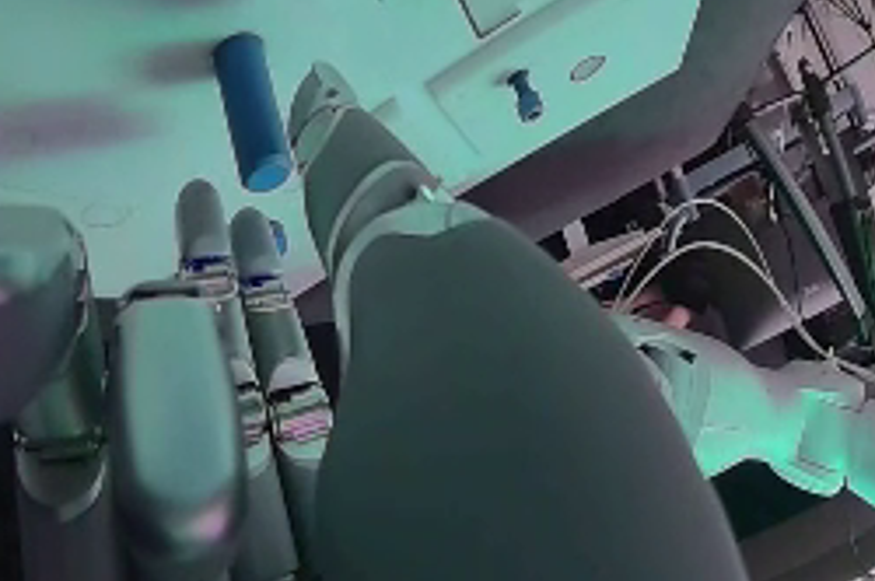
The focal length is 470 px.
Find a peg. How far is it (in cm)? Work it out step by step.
Location: (250, 110)
Edge pixels: (235, 37), (271, 190)
Span in pixels = √((271 − 235)² + (190 − 37)²) = 157 px
True span ≈ 4.2 cm
Distance = focal length × true span ÷ span in pixels = 470 × 4.2 ÷ 157 = 12.6 cm
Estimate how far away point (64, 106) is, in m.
0.130
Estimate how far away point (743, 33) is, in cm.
28.3
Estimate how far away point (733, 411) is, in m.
0.349
